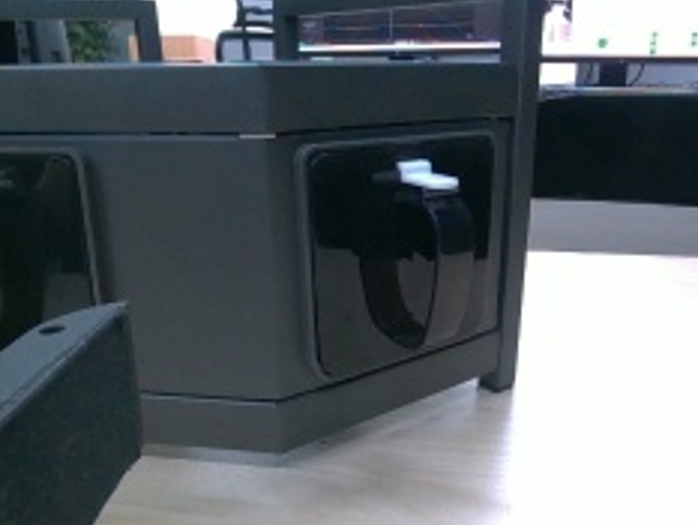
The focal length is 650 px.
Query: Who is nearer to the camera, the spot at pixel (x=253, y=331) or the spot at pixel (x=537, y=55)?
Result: spot at pixel (x=253, y=331)
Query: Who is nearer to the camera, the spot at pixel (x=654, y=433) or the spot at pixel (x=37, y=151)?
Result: spot at pixel (x=37, y=151)
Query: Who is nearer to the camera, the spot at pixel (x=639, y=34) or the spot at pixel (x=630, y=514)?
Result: spot at pixel (x=630, y=514)
